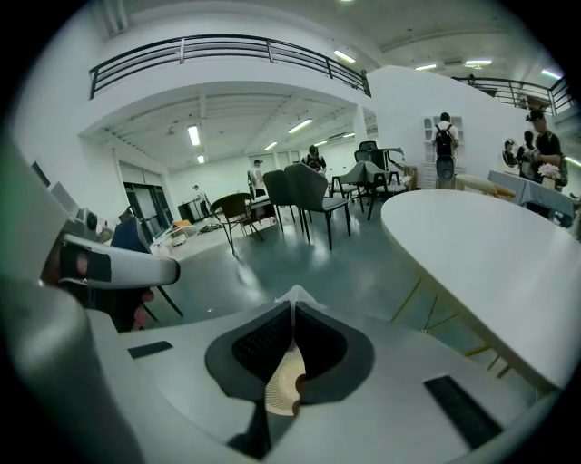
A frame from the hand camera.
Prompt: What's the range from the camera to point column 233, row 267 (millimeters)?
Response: 1398

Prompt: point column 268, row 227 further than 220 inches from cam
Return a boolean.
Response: false

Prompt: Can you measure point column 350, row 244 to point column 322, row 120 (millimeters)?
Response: 5015

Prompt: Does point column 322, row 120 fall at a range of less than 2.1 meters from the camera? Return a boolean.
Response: false

